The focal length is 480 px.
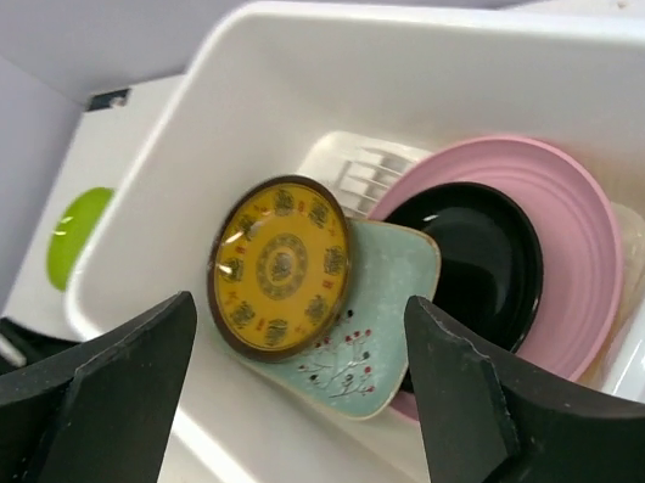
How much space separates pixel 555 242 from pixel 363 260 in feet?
0.402

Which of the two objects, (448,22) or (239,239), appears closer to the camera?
(448,22)

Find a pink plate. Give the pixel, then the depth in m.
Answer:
(575, 234), 0.275 m

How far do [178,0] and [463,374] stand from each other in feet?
1.956

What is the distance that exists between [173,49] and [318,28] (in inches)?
15.63

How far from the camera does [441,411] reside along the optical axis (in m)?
0.107

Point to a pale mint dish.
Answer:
(386,320)

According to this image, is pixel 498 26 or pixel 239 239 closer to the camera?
pixel 498 26

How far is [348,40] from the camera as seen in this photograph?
1.071 feet

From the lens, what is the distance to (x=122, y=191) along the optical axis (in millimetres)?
362

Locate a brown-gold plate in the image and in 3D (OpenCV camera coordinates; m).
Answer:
(280,265), at (-0.033, 0.019, 0.377)

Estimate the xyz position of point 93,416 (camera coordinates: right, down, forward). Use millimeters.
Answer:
(-40, 31, 82)

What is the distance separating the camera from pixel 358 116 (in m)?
0.419

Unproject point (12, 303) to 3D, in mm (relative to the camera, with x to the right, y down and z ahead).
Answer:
(-466, 94, 705)

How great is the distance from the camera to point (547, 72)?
0.254 m

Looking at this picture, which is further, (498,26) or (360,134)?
(360,134)

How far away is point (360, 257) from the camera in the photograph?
0.338m

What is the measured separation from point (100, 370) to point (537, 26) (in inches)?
9.72

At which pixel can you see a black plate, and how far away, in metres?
(477, 264), 0.315 metres

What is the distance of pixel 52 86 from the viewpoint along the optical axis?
31.49 inches

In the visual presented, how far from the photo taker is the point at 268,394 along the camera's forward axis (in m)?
0.358
